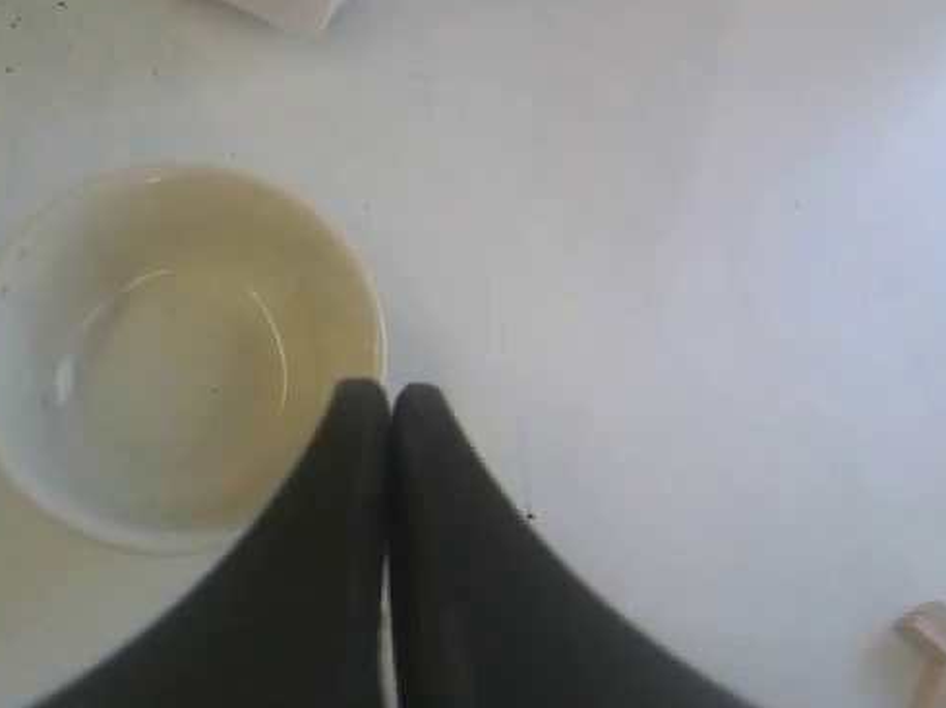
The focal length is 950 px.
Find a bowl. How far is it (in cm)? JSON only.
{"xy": [173, 320], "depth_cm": 37.3}
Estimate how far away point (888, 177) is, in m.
0.49
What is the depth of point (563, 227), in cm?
43.8
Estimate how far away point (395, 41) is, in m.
0.47
